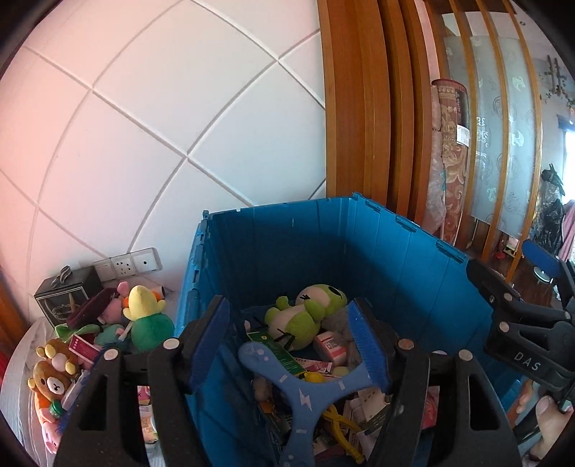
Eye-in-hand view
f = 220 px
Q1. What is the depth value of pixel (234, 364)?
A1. I'd say 29.3 centimeters.

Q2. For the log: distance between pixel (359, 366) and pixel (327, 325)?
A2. The distance is about 16.5 centimeters.

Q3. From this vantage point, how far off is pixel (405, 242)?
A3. Around 38.4 centimeters.

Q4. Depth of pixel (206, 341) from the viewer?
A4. Roughly 8.3 centimeters from the viewpoint.

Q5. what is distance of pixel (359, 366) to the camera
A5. Its depth is about 30.4 centimeters.

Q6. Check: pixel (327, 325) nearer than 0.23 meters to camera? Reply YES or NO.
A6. NO.

